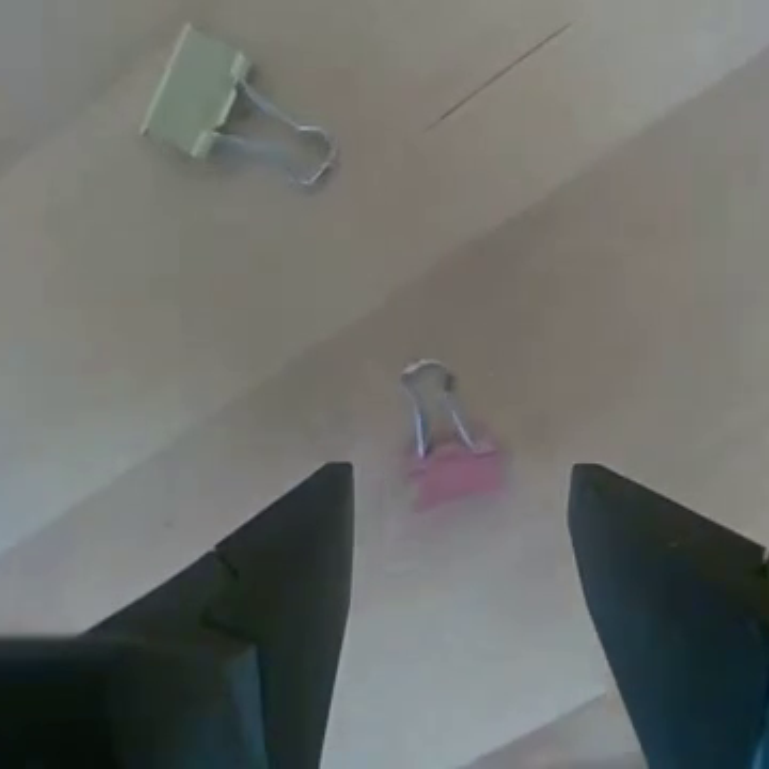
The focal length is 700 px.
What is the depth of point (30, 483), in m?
0.116
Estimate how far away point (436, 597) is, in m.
0.132
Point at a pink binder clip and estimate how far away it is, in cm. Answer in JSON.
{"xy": [453, 460], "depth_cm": 12.0}
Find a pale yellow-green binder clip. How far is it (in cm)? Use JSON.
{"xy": [201, 86], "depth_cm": 9.2}
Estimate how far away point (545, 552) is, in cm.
12.9
